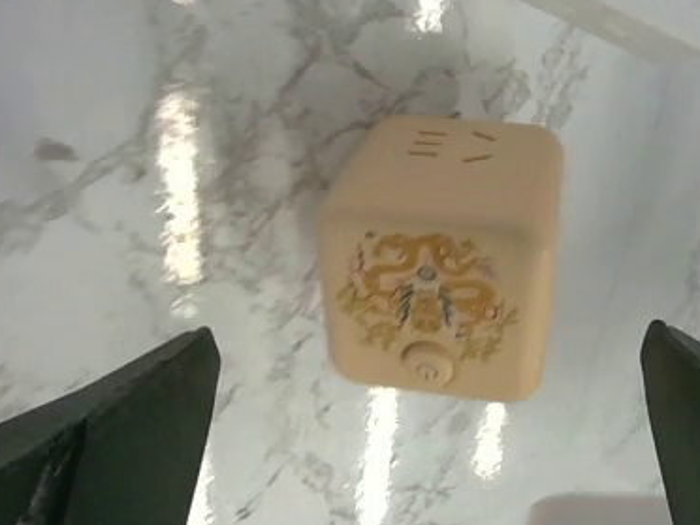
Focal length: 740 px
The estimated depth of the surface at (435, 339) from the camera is 18.0 centimetres.
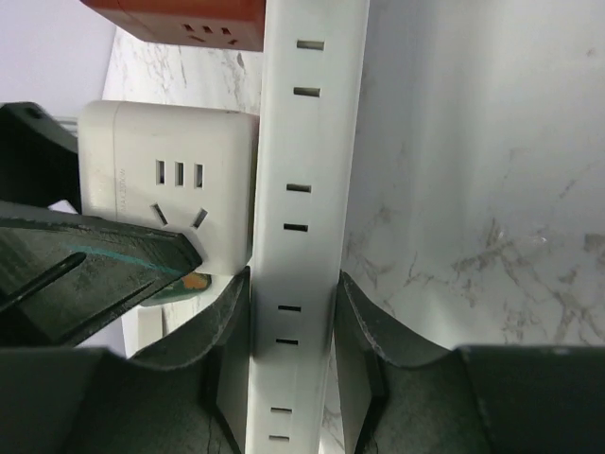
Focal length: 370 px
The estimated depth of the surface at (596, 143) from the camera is 10.0 centimetres.
